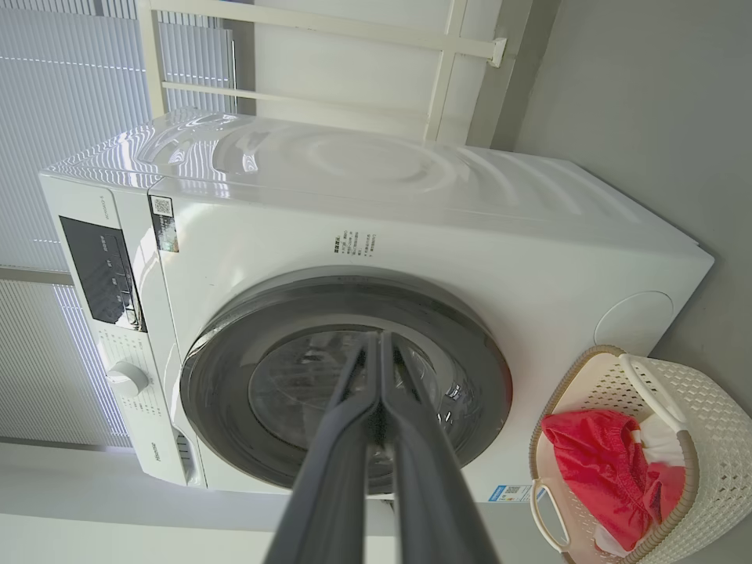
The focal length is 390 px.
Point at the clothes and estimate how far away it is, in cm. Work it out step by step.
Position in the image: (596, 462)
Edge pixels: (575, 496), (633, 438)
Size in pixels = √((633 - 575)² + (496 - 438)²) = 82 px
Actual size ≈ 10.8 cm
Distance = focal length · actual size / size in pixels = 390 · 10.8 / 82 = 51.4 cm
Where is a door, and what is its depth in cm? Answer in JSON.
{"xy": [219, 375], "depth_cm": 50.7}
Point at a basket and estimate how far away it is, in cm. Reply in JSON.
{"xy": [729, 447], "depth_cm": 33.9}
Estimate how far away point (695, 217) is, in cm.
50.5
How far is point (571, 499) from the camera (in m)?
0.55
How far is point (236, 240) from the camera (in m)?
0.43
